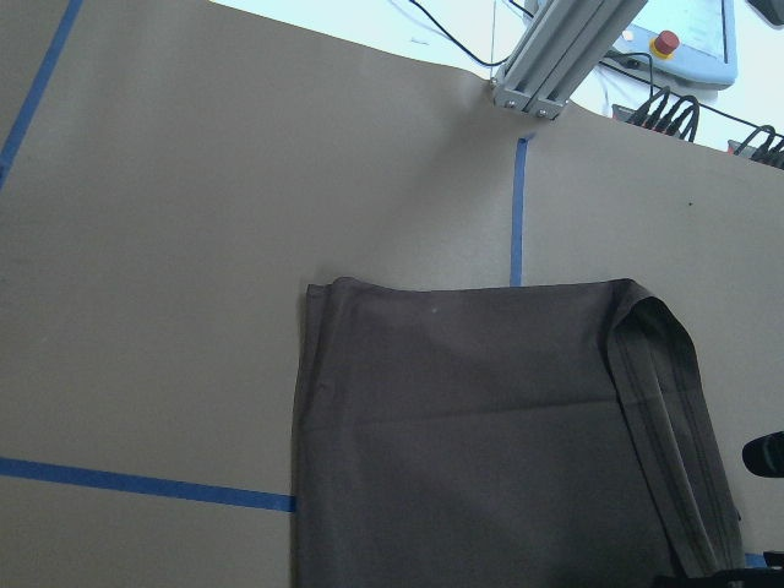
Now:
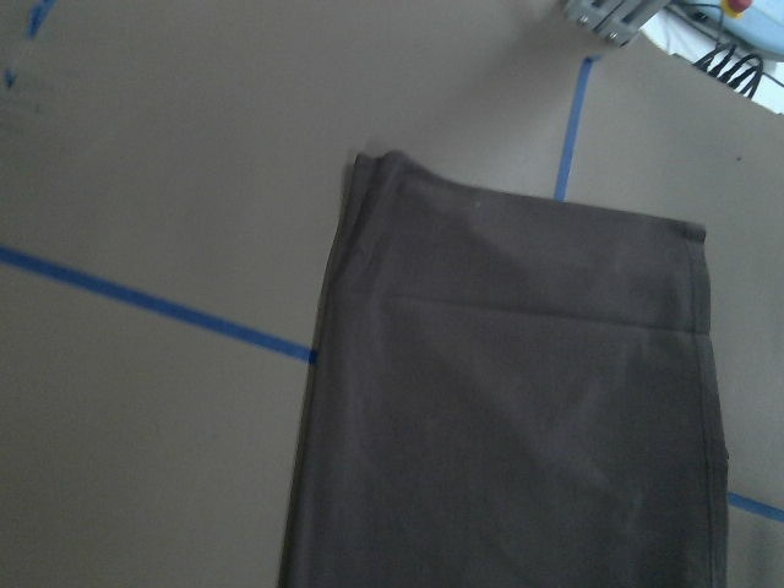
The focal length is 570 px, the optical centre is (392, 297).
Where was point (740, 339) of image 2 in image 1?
[726, 389]
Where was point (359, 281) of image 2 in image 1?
[328, 415]
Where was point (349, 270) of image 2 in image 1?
[316, 406]
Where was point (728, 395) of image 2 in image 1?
[724, 450]
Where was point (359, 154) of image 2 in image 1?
[310, 284]
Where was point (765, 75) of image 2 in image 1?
[705, 109]
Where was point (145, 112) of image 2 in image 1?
[90, 290]
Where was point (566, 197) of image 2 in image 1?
[523, 281]
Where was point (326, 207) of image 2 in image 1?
[284, 347]
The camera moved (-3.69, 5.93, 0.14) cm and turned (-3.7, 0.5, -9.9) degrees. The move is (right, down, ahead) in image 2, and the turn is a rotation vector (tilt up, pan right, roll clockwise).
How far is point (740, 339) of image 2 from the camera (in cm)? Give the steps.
In image 1: (726, 389)
Lens distortion: small
Corrected for the turn = (726, 389) rotated by (3.7, -0.5, 9.9) degrees = (698, 406)
Parallax in y = 406 - 339 = 67 px
Pixels from centre = 406 - 297 = 109 px
Depth = (focal length * move down - pixels from centre * move ahead) / parallax = (570 * 5.93 - 109 * 0.14) / 67 = (3380.1 - 15.26) / 67 = 3364.84 / 67 = 50.2 cm
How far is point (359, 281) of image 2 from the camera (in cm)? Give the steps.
In image 1: (328, 415)
Lens distortion: small
Corrected for the turn = (328, 415) rotated by (3.7, -0.5, 9.9) degrees = (308, 364)
Parallax in y = 364 - 281 = 83 px
Pixels from centre = 364 - 297 = 67 px
Depth = (focal length * move down - pixels from centre * move ahead) / parallax = (570 * 5.93 - 67 * 0.14) / 83 = (3380.1 - 9.38) / 83 = 3370.72 / 83 = 40.6 cm
